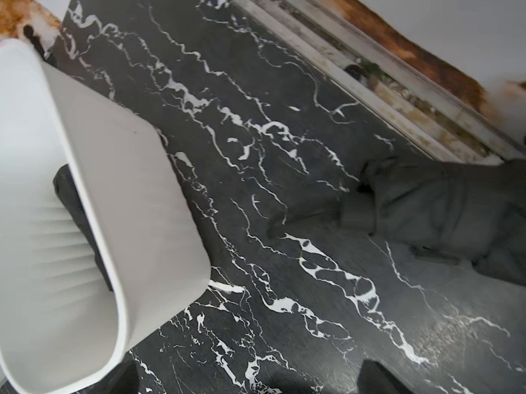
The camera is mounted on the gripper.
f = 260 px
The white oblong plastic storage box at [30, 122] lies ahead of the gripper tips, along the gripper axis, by 21.2 cm.
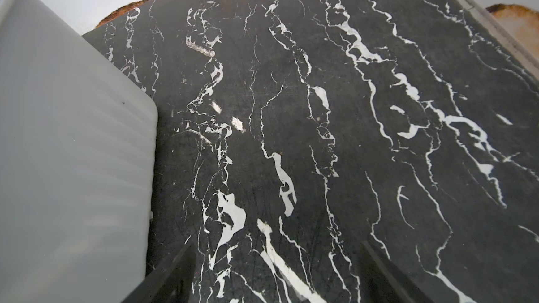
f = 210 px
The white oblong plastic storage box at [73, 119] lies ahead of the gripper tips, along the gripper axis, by 6.7 cm.
